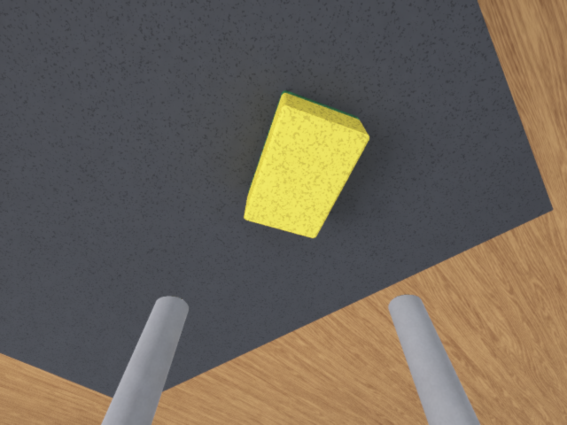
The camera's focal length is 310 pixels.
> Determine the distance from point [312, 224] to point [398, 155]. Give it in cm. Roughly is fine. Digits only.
9
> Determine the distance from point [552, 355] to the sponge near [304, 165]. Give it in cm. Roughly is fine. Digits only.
255
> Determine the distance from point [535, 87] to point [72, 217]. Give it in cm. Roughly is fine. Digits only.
128
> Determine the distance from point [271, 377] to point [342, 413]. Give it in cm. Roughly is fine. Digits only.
79
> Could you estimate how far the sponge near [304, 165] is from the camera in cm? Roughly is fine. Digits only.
22
